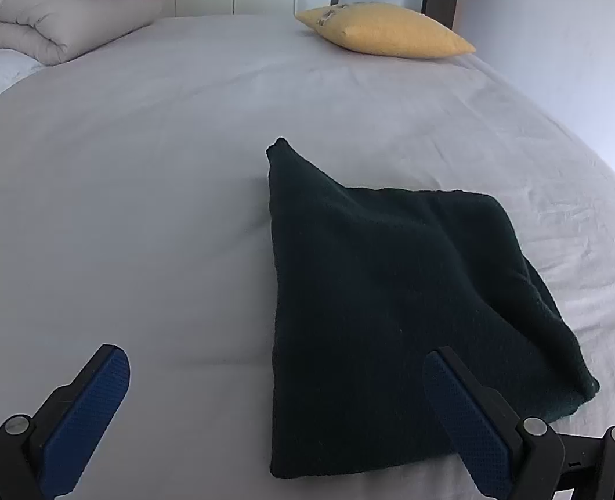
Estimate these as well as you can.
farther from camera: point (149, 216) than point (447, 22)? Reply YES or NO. NO
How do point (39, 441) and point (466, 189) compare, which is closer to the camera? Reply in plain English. Comparing point (39, 441) with point (466, 189), the nearer to the camera is point (39, 441).
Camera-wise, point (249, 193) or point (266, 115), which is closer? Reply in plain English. Between point (249, 193) and point (266, 115), the lens is nearest to point (249, 193).
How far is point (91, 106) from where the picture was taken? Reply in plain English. The picture puts point (91, 106) at a depth of 513 millimetres.
